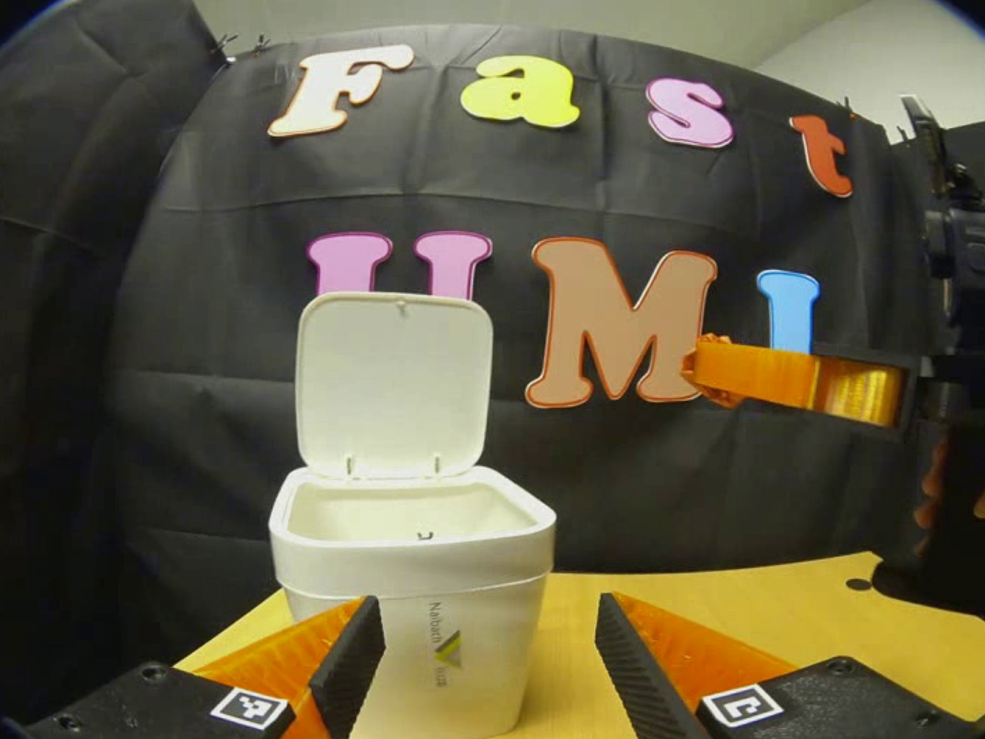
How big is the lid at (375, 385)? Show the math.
Physical size ≈ 18.7 cm
Opposite edges: (295, 385), (489, 385)
Size in the image = 489 − 295 = 194 px
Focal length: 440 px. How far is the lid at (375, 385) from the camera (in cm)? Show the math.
Distance = focal length × physical size / size in the image = 440 × 18.7 / 194 = 42.4 cm
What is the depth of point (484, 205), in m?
0.673
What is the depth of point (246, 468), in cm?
69.0
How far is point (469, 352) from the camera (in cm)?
42.5
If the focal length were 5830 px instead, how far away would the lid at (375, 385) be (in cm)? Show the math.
Distance = focal length × physical size / size in the image = 5830 × 18.7 / 194 = 562.0 cm
